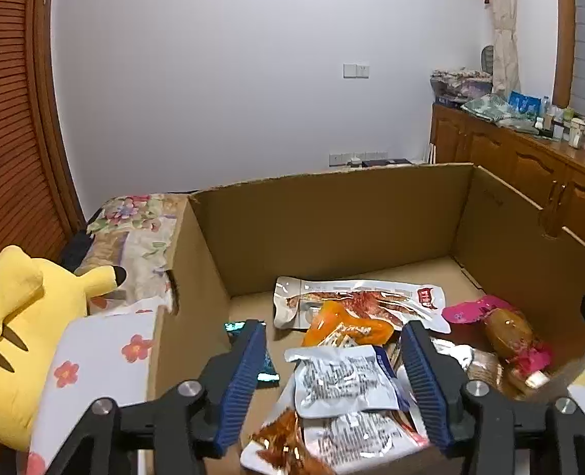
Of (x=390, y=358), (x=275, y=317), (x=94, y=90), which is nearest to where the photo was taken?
(x=390, y=358)

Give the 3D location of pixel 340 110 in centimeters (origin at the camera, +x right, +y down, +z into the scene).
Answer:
(28.8, -81.9, 188.5)

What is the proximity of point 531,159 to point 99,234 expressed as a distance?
6.107 feet

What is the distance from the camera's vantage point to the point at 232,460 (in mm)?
159

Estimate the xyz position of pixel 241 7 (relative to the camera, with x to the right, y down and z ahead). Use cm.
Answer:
(-34.6, -132.0, 143.9)

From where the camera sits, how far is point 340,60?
1.704 m

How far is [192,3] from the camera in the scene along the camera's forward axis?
53.90 inches

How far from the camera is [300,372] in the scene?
0.204 metres

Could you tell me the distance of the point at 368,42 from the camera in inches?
65.06

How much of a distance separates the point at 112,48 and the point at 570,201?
99.69 inches

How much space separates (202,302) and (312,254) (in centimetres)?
13.4

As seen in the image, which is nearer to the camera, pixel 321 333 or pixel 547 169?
pixel 321 333

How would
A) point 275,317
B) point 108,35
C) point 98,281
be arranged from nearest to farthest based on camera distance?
point 275,317 → point 98,281 → point 108,35

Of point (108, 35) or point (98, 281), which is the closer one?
point (98, 281)

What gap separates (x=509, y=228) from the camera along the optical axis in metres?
0.253

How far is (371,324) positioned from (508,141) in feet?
5.129

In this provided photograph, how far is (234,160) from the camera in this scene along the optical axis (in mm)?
1950

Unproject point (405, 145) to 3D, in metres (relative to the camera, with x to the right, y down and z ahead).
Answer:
(0.791, -0.671, 2.079)

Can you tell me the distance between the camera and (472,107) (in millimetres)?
1502

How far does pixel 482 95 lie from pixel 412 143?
64.0 cm

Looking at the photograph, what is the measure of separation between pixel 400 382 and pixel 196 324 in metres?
0.155

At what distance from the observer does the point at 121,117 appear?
5.407 feet

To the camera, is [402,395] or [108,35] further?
[108,35]
